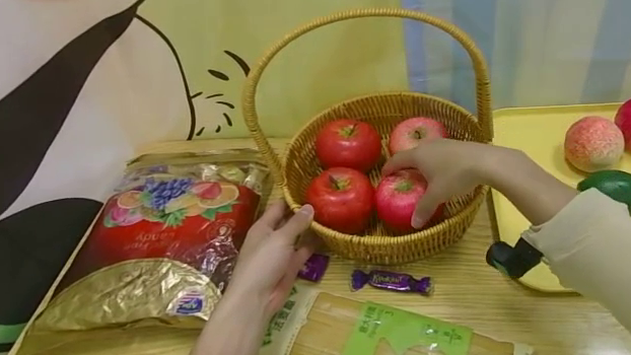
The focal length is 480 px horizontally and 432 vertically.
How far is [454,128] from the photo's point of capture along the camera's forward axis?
601mm

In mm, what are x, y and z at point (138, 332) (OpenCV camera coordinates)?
(-177, 173, 568)

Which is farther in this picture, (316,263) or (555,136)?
(555,136)

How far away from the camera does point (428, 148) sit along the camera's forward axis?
44.9 cm

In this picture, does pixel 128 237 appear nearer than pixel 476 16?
No

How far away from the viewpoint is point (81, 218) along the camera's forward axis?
2.225 feet

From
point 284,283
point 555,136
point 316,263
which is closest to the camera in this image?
point 284,283

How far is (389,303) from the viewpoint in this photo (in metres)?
0.515

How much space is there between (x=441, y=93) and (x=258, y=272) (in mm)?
350

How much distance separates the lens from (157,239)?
0.585 m

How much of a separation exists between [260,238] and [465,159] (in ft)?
0.689

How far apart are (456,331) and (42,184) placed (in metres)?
0.491

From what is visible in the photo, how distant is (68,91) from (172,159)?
0.158 m

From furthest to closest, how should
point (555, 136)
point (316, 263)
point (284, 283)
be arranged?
1. point (555, 136)
2. point (316, 263)
3. point (284, 283)

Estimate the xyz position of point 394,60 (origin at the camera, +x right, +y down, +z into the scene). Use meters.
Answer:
(0.099, -0.164, 0.580)

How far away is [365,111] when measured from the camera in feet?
2.137

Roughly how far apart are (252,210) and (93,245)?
0.174 metres

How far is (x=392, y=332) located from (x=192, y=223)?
26.1cm

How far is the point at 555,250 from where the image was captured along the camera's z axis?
34.0 centimetres

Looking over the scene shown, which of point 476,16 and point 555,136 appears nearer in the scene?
point 476,16

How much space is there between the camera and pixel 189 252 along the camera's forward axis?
56.5 centimetres

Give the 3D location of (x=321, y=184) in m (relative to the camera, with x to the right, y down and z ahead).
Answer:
(0.008, 0.007, 0.546)

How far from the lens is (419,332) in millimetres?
466
